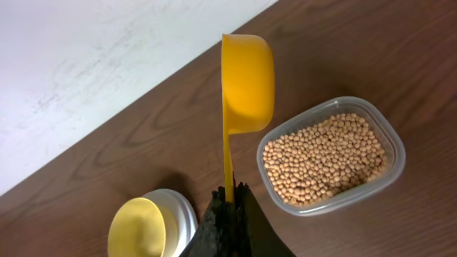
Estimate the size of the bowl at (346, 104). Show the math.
Real span ≈ 16.0 cm
Edge pixels: (266, 187), (391, 127)
Span in pixels = sqrt((391 - 266)^2 + (187 - 127)^2) = 139 px
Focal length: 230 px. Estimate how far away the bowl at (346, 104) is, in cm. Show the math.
Distance from the camera = focal length * real span / span in pixels = 230 * 16.0 / 139 = 26.5 cm
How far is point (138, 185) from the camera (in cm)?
49.7
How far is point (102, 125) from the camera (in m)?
0.63
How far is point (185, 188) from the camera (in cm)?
44.1
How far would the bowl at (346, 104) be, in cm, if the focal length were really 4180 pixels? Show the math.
Distance from the camera = focal length * real span / span in pixels = 4180 * 16.0 / 139 = 481.2 cm
